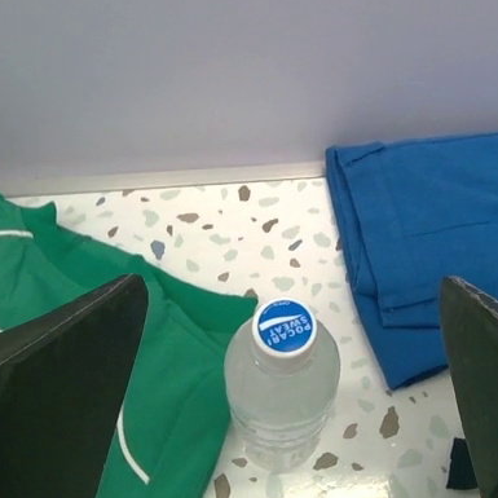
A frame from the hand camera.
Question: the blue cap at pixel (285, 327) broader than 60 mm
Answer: No

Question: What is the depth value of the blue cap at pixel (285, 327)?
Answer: Roughly 223 mm

